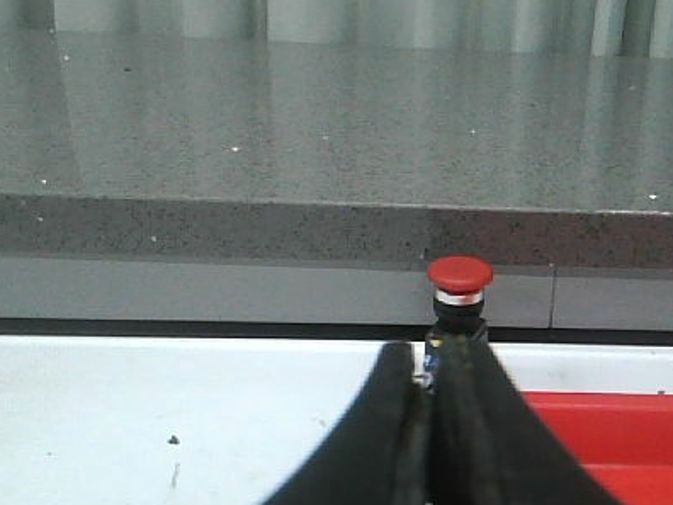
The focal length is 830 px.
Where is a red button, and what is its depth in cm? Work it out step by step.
Pixel: (456, 274)
Endpoints: (429, 274), (493, 274)
Span in pixels = 493 - 429 = 64 px
Real span: about 3.7 cm
Depth = focal length * real span / span in pixels = 830 * 3.7 / 64 = 48.0 cm
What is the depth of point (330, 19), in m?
1.111
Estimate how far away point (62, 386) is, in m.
0.488
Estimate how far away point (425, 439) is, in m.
0.102
